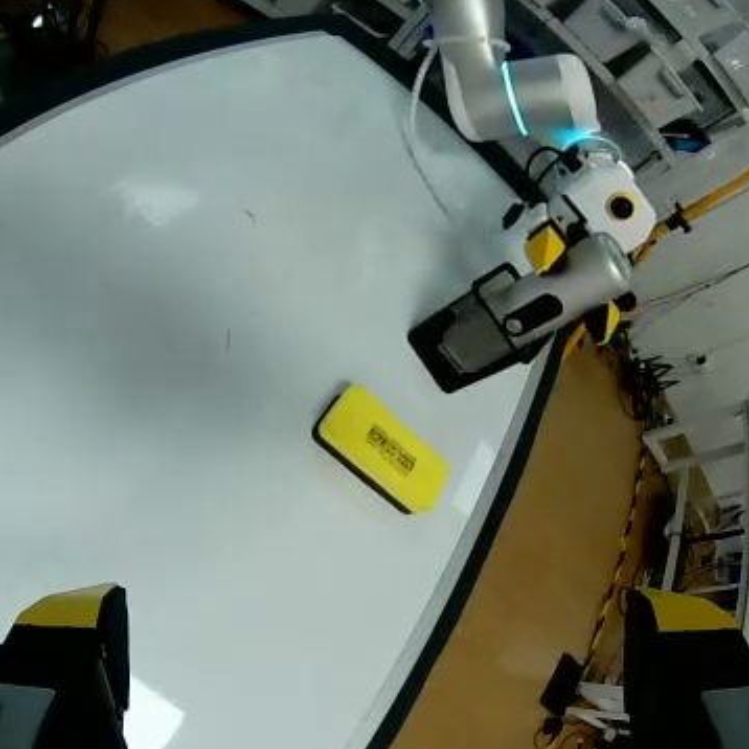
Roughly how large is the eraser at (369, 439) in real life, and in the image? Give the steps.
Real size ≈ 11.4 cm
Opposite edges: (329, 404), (438, 499)
Apparent size = √((438 − 329)² + (499 − 404)²) = 145 px
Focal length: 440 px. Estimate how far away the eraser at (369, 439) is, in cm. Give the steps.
Depth = focal length × real size ÷ apparent size = 440 × 11.4 ÷ 145 = 34.6 cm
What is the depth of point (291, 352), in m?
0.344
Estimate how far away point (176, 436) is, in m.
0.277
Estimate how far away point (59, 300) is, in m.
0.251
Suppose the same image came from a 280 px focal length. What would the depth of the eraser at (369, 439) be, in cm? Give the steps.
Depth = focal length × real size ÷ apparent size = 280 × 11.4 ÷ 145 = 22.0 cm
